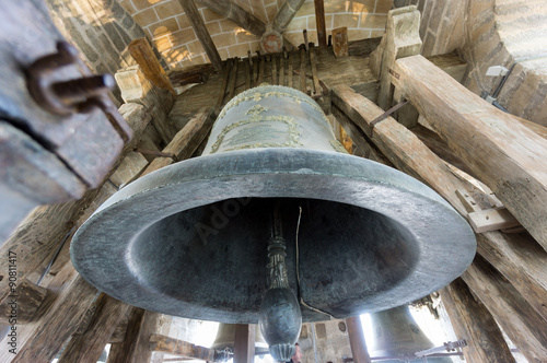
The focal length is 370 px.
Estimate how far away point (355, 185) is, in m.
1.39
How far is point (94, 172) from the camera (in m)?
0.90
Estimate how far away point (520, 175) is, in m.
1.85
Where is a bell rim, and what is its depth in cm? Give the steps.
Pixel: (277, 190)
Edge pixels: (77, 233), (454, 210)
Apparent span = √((454 - 77)² + (233 - 210)²) = 378 px
True span ≈ 143.4 cm
Depth = focal length × true span / apparent span = 370 × 143.4 / 378 = 140.4 cm
